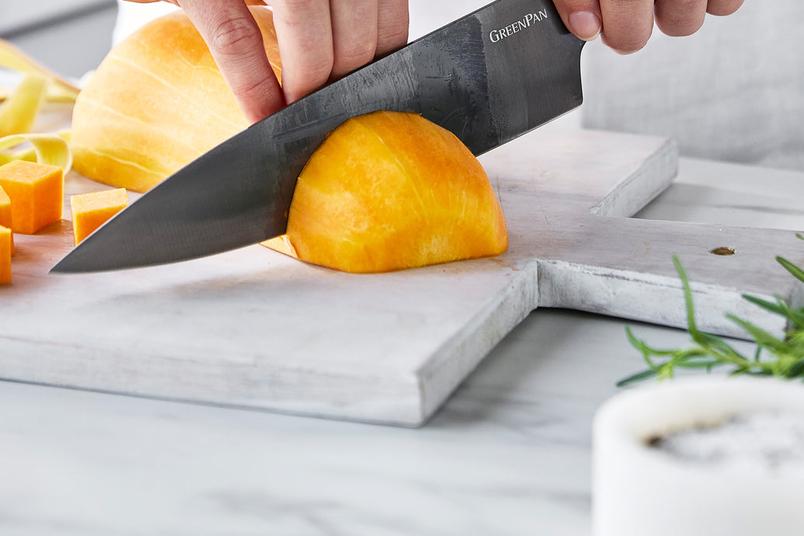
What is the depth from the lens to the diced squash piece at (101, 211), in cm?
93.7
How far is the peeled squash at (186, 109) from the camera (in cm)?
92.5
